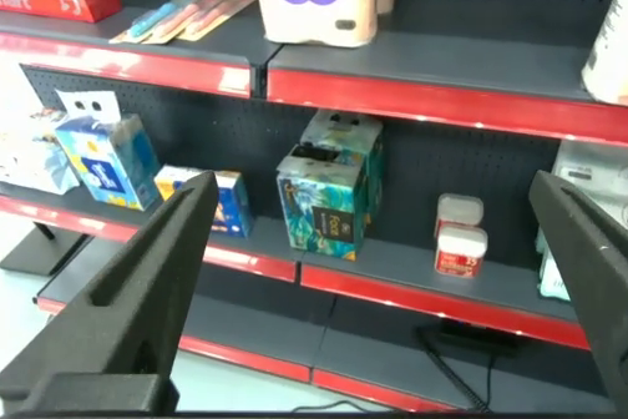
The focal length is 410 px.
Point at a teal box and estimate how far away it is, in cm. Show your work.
Pixel: (110, 151)
Edges: (93, 118), (138, 208)
Span in the image = sqrt((138 - 93)^2 + (208 - 118)^2) = 101 px
Physical span: about 19.2 cm
Distance from the camera = focal length * physical span / span in the image = 410 * 19.2 / 101 = 77.9 cm
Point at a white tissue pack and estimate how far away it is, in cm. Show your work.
Pixel: (317, 1)
Edges: (261, 8), (376, 8)
Span in the image = 376 - 261 = 115 px
Physical span: about 15.0 cm
Distance from the camera = focal length * physical span / span in the image = 410 * 15.0 / 115 = 53.5 cm
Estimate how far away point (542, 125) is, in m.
0.45
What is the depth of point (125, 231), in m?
0.82
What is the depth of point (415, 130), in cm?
81.5
